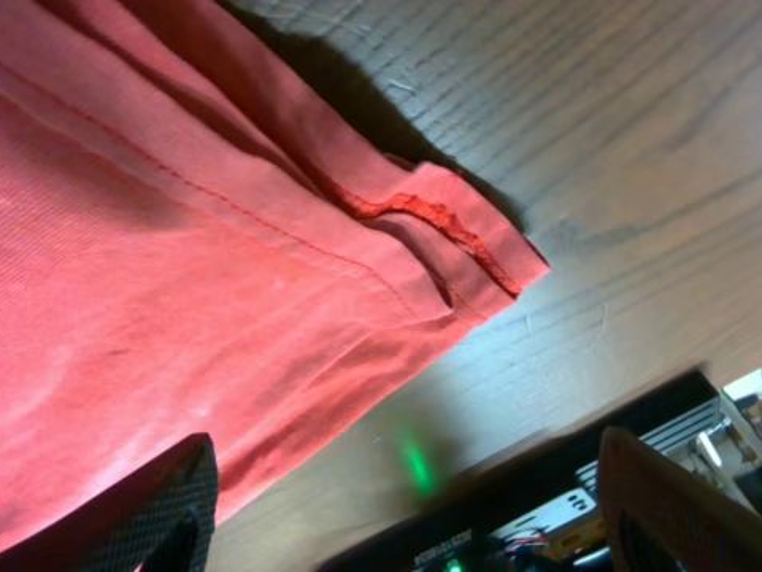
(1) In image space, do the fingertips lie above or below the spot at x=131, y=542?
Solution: Above
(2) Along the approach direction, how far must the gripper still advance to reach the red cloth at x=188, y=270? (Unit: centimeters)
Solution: 6.3cm
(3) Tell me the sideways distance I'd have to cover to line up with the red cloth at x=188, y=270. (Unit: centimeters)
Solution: Left by 6.2cm
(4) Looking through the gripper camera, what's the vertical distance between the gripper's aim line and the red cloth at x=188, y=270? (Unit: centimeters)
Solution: Up by 1.3cm
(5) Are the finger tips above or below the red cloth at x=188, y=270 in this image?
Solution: Below
